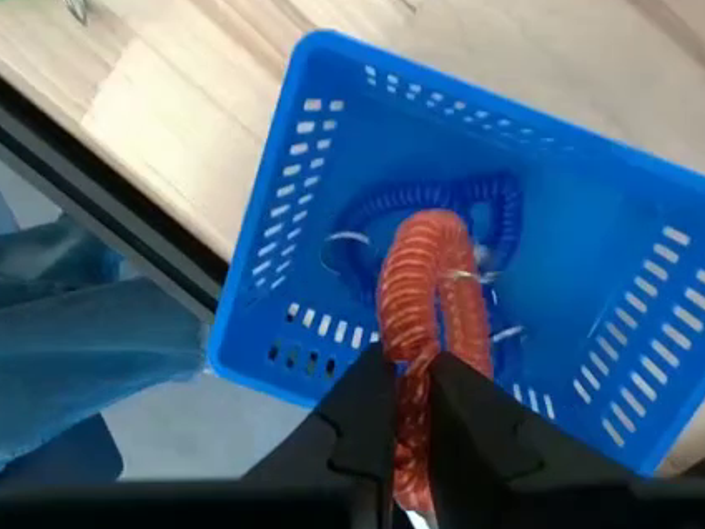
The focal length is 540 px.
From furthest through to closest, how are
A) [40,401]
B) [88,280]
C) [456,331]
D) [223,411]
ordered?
[223,411]
[88,280]
[40,401]
[456,331]

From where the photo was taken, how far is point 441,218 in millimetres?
117

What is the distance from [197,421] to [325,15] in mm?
1249

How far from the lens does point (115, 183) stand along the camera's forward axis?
228 mm

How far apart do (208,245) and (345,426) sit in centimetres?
17.6

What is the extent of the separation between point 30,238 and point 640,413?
61.3cm

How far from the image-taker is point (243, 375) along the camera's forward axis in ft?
0.587

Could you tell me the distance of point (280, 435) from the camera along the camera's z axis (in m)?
1.276

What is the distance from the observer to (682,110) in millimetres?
193

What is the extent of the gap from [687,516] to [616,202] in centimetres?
18.9

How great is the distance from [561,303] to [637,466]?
0.219ft

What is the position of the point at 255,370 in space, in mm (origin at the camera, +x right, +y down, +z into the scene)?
(-33, 36, 183)

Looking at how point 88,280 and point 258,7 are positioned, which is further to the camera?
point 88,280

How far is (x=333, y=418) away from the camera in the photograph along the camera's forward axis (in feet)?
0.235

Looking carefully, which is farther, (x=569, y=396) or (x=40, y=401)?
(x=40, y=401)

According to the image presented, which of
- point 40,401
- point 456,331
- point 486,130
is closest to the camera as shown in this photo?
point 456,331

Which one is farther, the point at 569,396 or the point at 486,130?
the point at 569,396

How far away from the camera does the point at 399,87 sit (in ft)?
0.539

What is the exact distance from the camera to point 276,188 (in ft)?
0.545

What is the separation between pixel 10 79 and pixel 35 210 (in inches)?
40.71

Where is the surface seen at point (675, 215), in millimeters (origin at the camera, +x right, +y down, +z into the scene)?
(116, -18, 192)

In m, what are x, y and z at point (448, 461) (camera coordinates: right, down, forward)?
(0.014, 0.030, 0.081)

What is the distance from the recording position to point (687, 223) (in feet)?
0.614
